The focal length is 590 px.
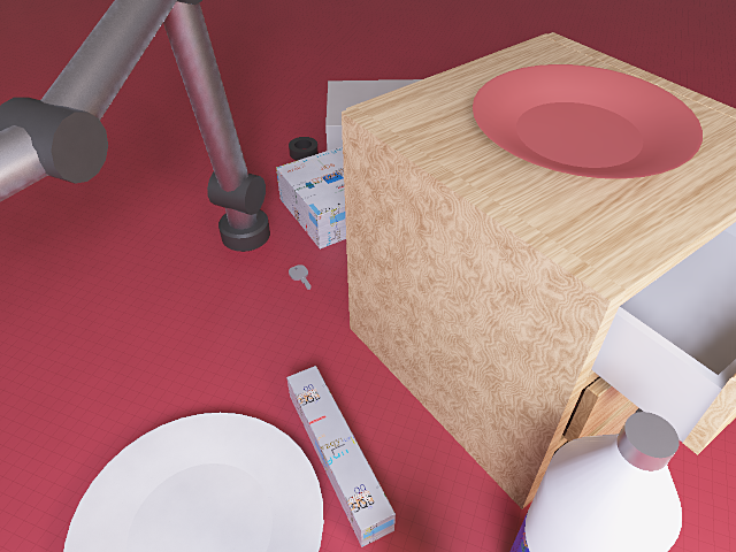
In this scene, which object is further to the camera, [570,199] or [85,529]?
[85,529]

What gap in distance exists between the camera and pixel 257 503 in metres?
0.63

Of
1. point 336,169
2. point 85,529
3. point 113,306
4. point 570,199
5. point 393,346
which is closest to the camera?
point 570,199

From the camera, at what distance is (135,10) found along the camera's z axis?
0.55 m

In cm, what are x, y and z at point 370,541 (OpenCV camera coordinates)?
(0.3, 27.0, 59.6)

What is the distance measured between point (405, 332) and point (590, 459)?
315 mm

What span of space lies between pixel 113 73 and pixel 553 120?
1.328ft

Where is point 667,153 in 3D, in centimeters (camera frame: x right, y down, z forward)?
(25.3, -10.3, 49.4)

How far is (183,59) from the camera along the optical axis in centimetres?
68.1

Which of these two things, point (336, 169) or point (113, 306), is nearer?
point (113, 306)

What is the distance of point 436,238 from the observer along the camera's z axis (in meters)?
0.53

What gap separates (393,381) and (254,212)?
0.33m

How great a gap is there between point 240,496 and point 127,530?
0.387ft

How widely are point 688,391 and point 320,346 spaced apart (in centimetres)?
47.0

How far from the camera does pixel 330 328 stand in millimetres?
803

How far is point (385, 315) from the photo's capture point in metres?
0.69

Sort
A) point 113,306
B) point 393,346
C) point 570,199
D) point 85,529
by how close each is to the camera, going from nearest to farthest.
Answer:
1. point 570,199
2. point 85,529
3. point 393,346
4. point 113,306

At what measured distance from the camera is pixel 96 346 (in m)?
0.78

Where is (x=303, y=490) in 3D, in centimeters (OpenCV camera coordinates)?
(-6.9, 22.8, 62.3)

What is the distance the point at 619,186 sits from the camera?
1.588 ft

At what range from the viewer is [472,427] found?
0.64 meters

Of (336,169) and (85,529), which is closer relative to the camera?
(85,529)

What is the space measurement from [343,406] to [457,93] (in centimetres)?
38.5
